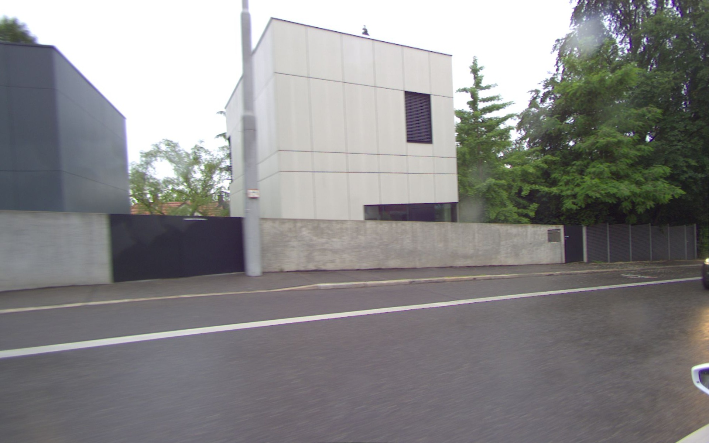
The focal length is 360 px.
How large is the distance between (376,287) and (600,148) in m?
13.3

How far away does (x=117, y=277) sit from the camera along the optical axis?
24.7ft

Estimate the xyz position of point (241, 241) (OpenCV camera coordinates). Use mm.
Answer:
(-2806, 407, 8803)

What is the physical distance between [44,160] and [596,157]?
836 inches

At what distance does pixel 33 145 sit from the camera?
9.56 m

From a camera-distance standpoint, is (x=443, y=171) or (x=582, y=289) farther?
(x=443, y=171)

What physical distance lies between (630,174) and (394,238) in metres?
11.3

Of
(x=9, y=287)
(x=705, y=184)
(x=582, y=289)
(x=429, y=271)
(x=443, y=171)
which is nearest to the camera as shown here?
(x=9, y=287)

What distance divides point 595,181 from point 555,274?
224 inches

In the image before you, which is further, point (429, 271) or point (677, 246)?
point (677, 246)

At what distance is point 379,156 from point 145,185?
57.9 ft

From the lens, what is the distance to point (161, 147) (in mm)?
25691

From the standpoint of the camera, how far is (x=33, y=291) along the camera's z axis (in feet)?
21.7

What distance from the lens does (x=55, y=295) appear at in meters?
6.66

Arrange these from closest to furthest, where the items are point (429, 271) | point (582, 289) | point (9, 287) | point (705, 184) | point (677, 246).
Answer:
point (9, 287), point (582, 289), point (429, 271), point (705, 184), point (677, 246)

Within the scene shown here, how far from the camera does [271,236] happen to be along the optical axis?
9.17m

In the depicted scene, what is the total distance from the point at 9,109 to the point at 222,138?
1665cm

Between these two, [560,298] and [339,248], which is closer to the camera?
[560,298]

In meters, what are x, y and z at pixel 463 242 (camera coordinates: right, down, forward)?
(3.57, 0.59, 12.25)

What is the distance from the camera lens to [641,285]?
9401mm

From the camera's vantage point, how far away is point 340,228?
33.0 ft

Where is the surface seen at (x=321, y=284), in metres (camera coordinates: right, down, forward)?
(-0.78, 1.27, 8.00)

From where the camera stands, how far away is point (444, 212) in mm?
36555
